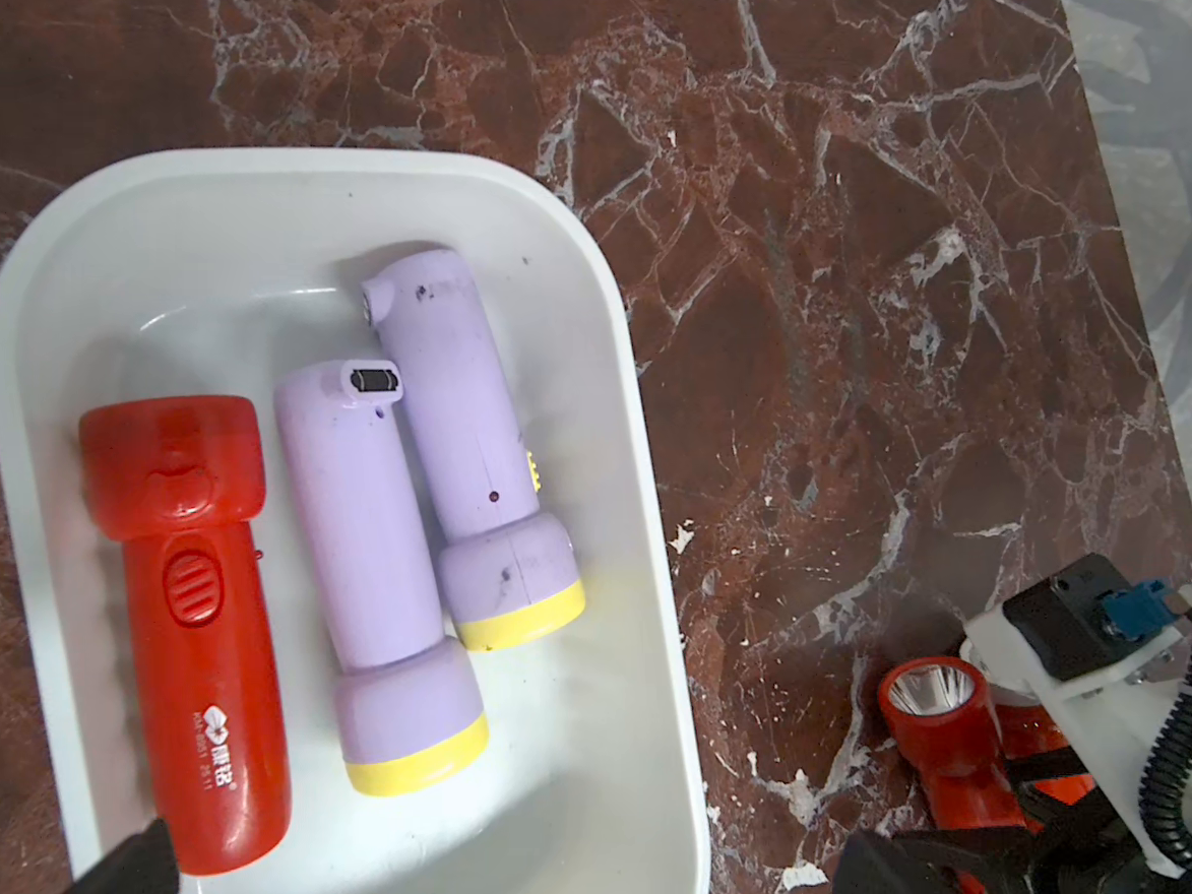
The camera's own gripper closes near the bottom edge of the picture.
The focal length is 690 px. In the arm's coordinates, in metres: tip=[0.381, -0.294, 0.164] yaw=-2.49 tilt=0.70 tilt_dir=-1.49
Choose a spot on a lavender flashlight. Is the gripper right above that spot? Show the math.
Lavender flashlight: at (409, 692)
Spot straight below the gripper: (340, 701)
Gap right in the image ≈ 0.018 m
Gap up in the image ≈ 0.002 m
Image right, in the arm's axes = (cos(yaw), sin(yaw)) = (cos(-2.49), sin(-2.49)) = (-0.795, -0.606)
Image up, in the arm's axes = (-sin(yaw), cos(yaw)) = (0.606, -0.795)
Move = gap right × image right + gap up × image up = 0.018 × (-0.795, -0.606) + 0.002 × (0.606, -0.795) = (-0.013, -0.012) m
Goal = tip + move = (0.381, -0.294) + (-0.013, -0.012) = (0.368, -0.306) m
Length of the move = √((-0.013)² + (-0.012)²) = 0.018 m
Lined up (within 0.02 m)? 0.018 < 0.02, so yes
